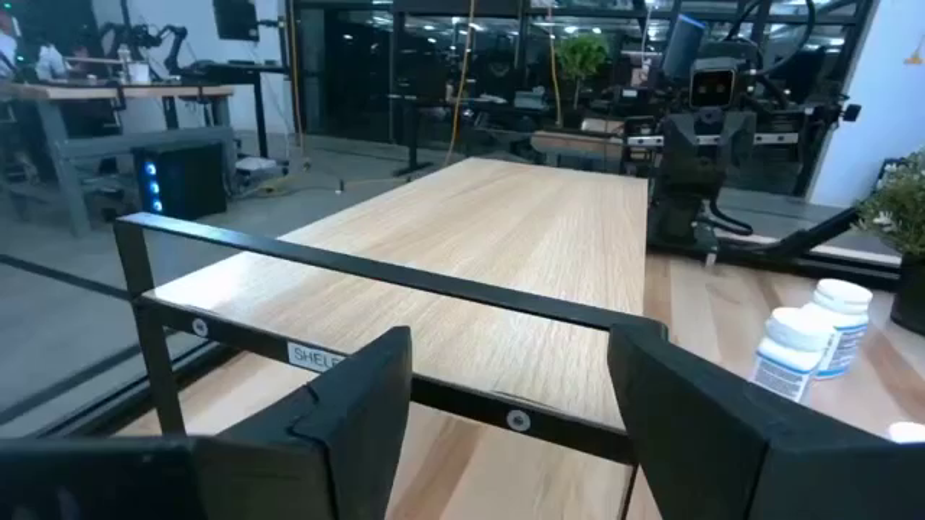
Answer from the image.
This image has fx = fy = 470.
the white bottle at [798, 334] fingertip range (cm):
32.7
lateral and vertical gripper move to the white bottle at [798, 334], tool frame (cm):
right: 23.1 and down: 10.8
